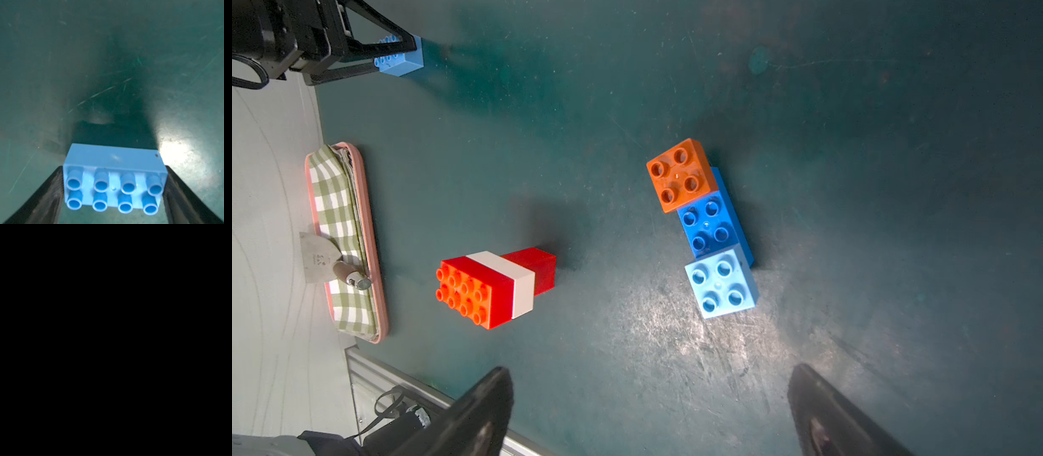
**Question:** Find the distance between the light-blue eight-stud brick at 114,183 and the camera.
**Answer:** 3.1 in

